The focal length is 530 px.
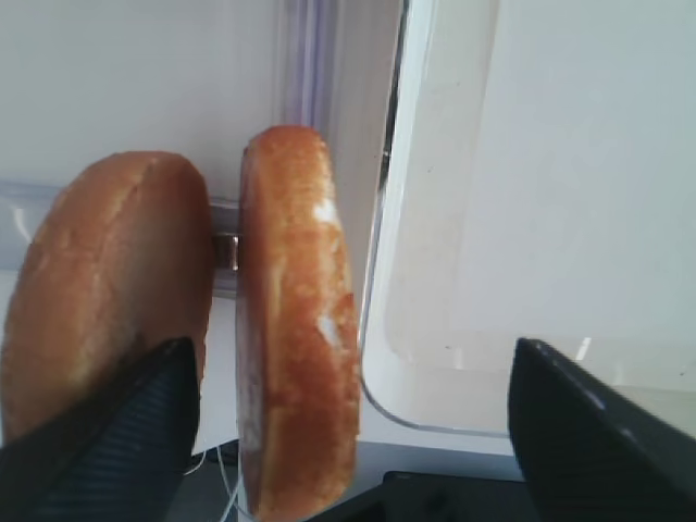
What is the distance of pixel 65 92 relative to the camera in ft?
0.57

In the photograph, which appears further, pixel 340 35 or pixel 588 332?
pixel 588 332

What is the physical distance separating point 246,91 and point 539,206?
0.11m

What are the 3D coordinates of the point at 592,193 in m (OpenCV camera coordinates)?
(0.082, -0.015, 0.181)

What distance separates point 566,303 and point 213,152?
0.14m

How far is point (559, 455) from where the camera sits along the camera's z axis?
3.65 inches

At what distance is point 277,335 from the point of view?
0.10 metres

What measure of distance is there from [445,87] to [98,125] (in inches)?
4.48

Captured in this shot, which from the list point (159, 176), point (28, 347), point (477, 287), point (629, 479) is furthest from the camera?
point (477, 287)

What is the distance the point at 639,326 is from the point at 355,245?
0.11m

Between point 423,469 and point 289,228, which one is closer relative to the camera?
point 289,228

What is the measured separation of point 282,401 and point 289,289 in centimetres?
2.0

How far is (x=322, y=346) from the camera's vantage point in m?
0.10

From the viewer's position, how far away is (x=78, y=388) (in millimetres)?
100

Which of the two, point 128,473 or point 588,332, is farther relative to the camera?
point 588,332

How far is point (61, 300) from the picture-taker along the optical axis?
9.9 centimetres

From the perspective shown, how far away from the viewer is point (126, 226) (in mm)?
112

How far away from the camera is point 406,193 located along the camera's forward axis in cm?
18.3

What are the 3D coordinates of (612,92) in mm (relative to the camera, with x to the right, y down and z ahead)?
(82, -45, 168)

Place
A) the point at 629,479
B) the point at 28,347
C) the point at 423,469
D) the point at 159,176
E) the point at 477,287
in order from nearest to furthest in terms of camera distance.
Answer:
the point at 629,479 → the point at 28,347 → the point at 159,176 → the point at 477,287 → the point at 423,469

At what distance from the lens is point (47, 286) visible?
100 millimetres

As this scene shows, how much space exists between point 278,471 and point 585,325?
144mm

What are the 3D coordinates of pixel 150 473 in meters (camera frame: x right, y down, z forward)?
(-0.034, 0.041, 0.092)
